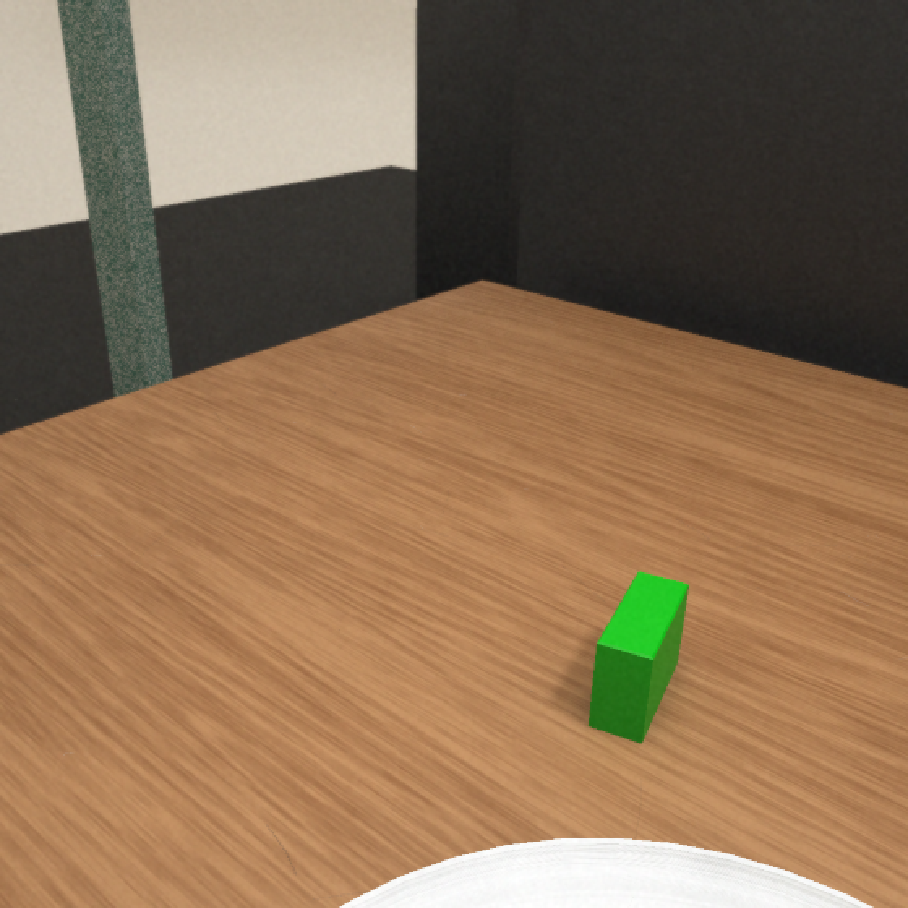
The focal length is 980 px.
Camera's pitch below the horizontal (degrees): 26
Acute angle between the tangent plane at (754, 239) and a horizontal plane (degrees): 90
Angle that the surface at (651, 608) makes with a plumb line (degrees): 90
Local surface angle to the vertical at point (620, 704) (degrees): 0
